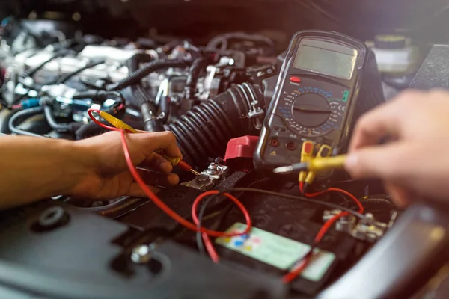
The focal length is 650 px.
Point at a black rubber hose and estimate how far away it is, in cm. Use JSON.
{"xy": [216, 124], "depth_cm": 88.9}
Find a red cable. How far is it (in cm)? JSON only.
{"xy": [170, 211], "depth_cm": 68.2}
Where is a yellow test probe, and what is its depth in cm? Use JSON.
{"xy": [133, 130], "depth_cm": 79.5}
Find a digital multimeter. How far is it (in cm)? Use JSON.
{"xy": [318, 96], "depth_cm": 79.3}
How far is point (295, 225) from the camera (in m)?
0.701
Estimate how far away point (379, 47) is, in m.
1.156
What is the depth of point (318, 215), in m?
0.718
